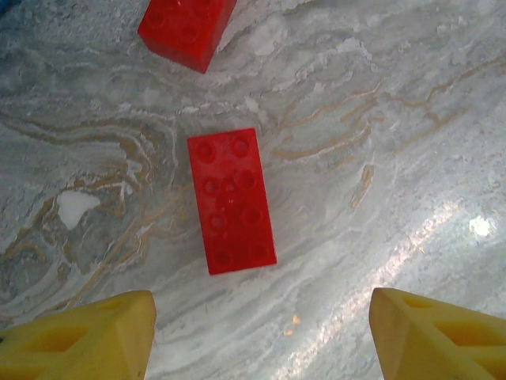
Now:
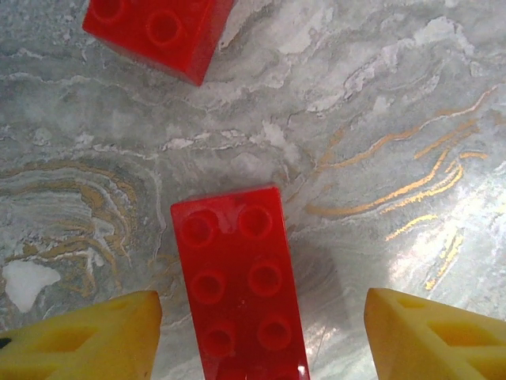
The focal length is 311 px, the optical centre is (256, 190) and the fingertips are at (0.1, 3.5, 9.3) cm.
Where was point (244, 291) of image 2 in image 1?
[233, 191]
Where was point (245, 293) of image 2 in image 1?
[233, 192]
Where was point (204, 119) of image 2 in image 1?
[206, 94]
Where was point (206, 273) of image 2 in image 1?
[209, 179]
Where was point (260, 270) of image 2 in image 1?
[243, 178]
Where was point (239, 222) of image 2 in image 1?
[231, 149]
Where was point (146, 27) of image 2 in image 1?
[178, 31]
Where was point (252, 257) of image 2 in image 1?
[238, 171]
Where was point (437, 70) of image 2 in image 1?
[351, 68]
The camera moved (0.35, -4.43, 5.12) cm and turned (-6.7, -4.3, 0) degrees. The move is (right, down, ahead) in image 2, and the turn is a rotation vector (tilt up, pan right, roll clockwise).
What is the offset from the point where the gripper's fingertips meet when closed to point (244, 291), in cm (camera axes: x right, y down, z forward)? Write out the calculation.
Match in image 1: (233, 191)
Lens distortion: small
Corrected for the turn = (233, 191) rotated by (6.7, 4.3, 0) degrees = (256, 155)
Disparity in y = 155 - 291 = -136 px
Pixels from centre = 155 - 190 = -35 px
Depth = (focal length * move down - pixels from centre * move ahead) / disparity = (311 * (-4.43) - (-35) * 5.12) / (-136) = (-1377.73 - (-179.2)) / (-136) = -1198.53 / (-136) = 8.8 cm
Right of the camera = (x - centre x) * depth / focal length = (244 - 256) * 8.8 / 311 = -0.3 cm
Down from the camera = (y - centre y) * depth / focal length = (291 - 190) * 8.8 / 311 = 2.9 cm
Offset = (right, down, depth) - fingertips = (-0.3, 2.9, 8.8) - (0.1, 3.5, 9.3) = (-0.4, -0.6, -0.5) cm
Between the fingers? yes
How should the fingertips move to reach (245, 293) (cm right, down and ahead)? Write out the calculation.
Match in image 1: (233, 192)
Lens distortion: small
Corrected for the turn = (233, 192) rotated by (6.7, 4.3, 0) degrees = (256, 156)
Disparity in y = 156 - 293 = -137 px
Pixels from centre = 156 - 190 = -34 px
Depth = (focal length * move down - pixels from centre * move ahead) / disparity = (311 * (-4.43) - (-34) * 5.12) / (-137) = (-1377.73 - (-174.08)) / (-137) = -1203.65 / (-137) = 8.8 cm
Right of the camera = (x - centre x) * depth / focal length = (245 - 256) * 8.8 / 311 = -0.3 cm
Down from the camera = (y - centre y) * depth / focal length = (293 - 190) * 8.8 / 311 = 2.9 cm
Offset = (right, down, depth) - fingertips = (-0.3, 2.9, 8.8) - (0.1, 3.5, 9.3) = (-0.4, -0.6, -0.5) cm
Between the fingers? yes
